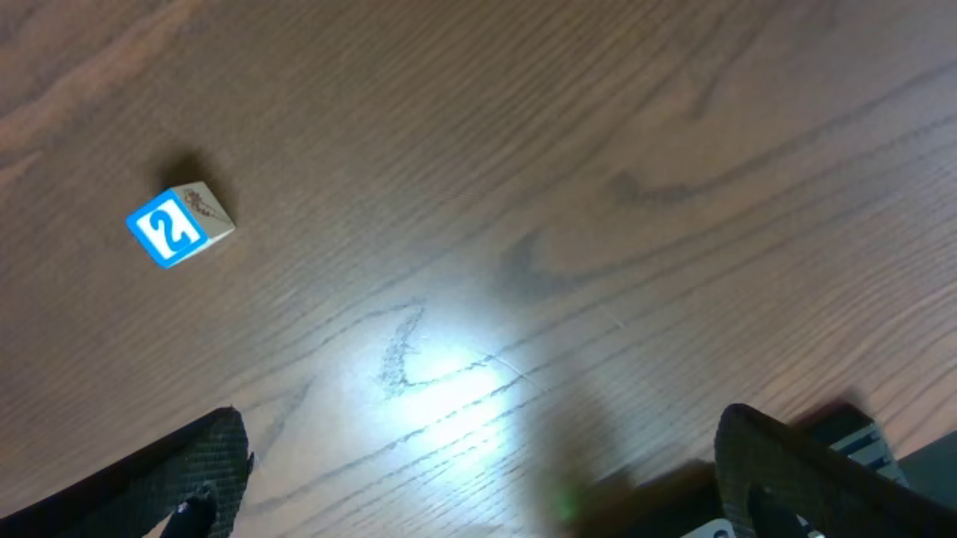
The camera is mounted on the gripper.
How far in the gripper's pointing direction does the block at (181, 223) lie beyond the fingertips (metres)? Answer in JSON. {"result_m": 0.144}
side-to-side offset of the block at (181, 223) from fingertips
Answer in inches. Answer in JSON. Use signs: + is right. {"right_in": -5.5}
